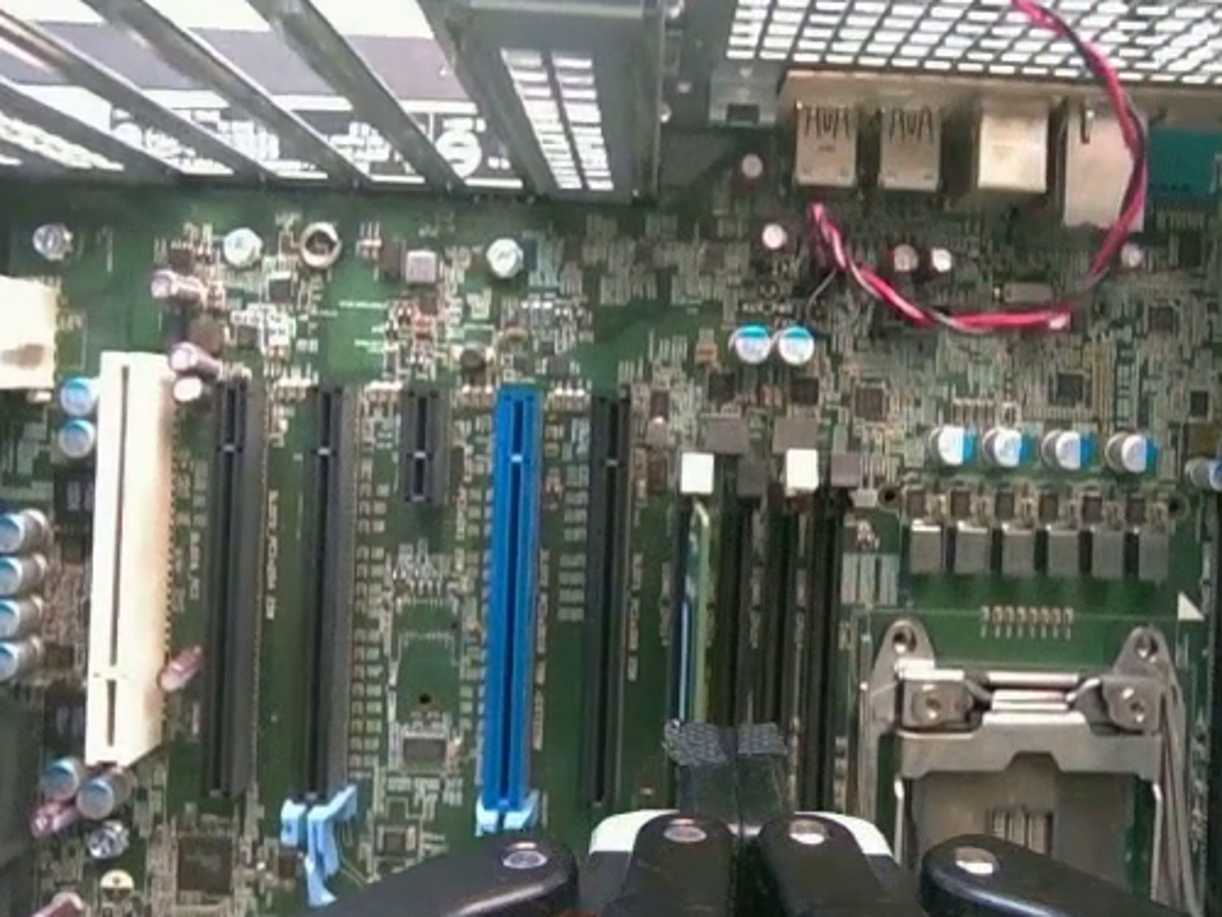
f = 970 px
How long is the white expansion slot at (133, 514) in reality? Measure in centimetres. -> 8.6 centimeters
